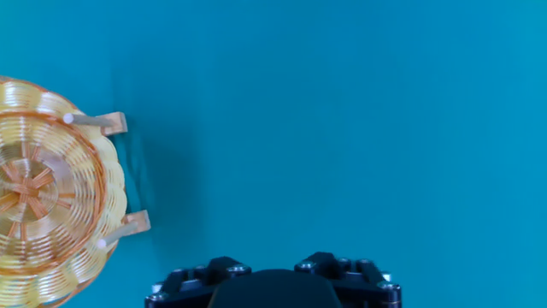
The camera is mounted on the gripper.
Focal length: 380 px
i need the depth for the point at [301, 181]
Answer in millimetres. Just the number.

430

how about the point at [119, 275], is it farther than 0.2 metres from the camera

yes

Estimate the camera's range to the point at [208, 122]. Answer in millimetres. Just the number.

429

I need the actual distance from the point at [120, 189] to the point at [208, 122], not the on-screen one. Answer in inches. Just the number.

4.5

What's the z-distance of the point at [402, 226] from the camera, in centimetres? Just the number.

43.2

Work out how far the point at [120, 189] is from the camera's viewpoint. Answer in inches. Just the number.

15.5

